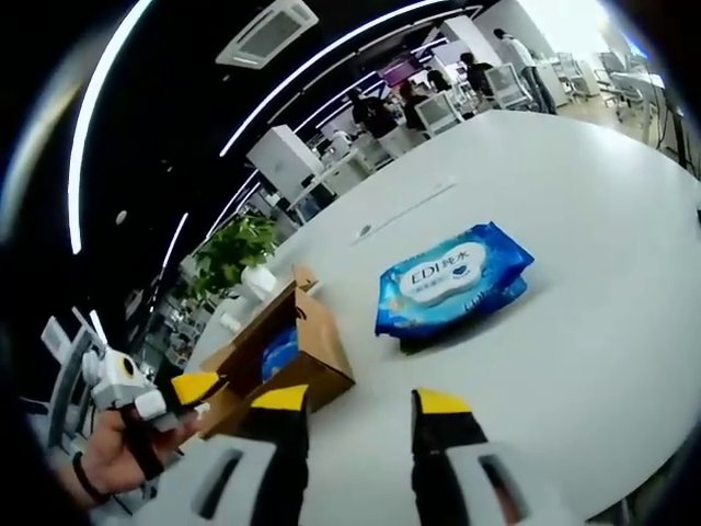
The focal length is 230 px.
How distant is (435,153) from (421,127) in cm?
205.4

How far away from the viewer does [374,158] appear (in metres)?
2.854

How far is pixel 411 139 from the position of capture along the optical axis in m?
2.359

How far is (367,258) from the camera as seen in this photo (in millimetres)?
468

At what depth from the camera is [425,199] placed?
0.478 m

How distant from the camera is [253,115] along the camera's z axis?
9.652ft

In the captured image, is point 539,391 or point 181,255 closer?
point 539,391

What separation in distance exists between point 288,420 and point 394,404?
178 millimetres

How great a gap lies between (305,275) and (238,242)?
0.410m

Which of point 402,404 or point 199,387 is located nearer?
point 199,387

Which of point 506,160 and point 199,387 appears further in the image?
point 506,160

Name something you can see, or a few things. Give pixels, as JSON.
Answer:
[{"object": "bench", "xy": [592, 329]}]

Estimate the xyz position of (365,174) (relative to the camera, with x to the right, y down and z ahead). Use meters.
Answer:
(0.065, -1.611, 3.192)

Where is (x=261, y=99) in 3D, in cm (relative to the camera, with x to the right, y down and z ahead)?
(-174.3, -320.8, 280.5)

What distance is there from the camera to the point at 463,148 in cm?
55.2

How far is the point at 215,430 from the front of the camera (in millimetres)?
247

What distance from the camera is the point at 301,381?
0.792ft

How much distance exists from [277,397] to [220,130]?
15.982 feet
